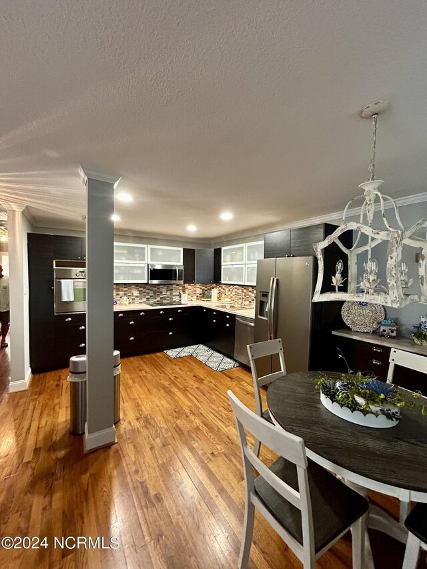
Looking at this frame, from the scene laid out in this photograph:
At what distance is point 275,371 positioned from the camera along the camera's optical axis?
11.0 feet

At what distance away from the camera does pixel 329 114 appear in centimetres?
127

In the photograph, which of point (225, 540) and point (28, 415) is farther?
point (28, 415)

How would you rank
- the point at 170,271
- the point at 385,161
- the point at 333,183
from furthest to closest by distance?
the point at 170,271
the point at 333,183
the point at 385,161

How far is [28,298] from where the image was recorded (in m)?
3.60

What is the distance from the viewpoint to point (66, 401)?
2.94 meters

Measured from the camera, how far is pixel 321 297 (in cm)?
157

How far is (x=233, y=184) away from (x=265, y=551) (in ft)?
8.74

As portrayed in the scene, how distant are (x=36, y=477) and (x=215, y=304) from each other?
3953 mm

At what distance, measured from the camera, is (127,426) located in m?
2.48

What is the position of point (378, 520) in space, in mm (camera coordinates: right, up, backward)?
(996, -1424, -1449)

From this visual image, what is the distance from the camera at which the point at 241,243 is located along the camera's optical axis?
193 inches

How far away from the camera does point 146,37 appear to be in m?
0.87

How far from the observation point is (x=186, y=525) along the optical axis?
1509 mm

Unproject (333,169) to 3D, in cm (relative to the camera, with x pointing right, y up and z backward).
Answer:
(98, 94, -196)

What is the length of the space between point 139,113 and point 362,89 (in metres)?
1.10

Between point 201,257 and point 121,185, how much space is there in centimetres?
317

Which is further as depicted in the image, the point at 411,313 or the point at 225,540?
the point at 411,313

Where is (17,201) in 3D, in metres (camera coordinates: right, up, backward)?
(-2.32, 0.99, -2.85)

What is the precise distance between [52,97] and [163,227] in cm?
321

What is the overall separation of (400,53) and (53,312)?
4.55m

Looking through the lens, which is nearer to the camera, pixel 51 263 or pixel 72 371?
pixel 72 371

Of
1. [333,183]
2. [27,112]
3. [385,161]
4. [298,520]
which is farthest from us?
[333,183]
